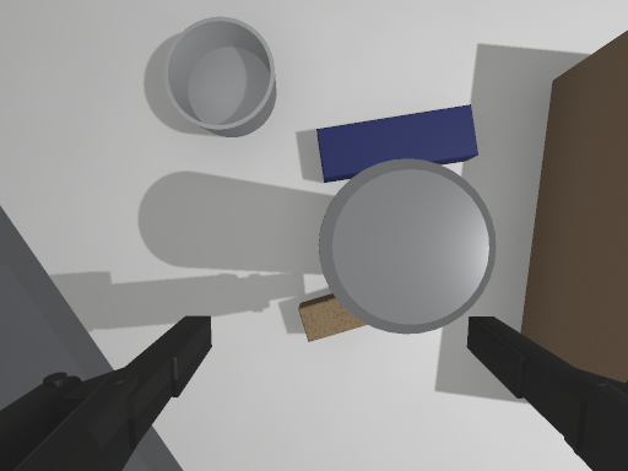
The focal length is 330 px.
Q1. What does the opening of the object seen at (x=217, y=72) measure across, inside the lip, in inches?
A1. Approximately 2.5 in.

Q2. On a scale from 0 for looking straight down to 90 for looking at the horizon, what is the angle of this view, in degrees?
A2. Approximately 2 degrees.

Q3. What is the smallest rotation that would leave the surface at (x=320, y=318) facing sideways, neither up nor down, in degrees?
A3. Approximately 90 degrees.

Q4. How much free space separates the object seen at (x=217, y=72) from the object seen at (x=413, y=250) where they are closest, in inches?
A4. Approximately 3.0 in.

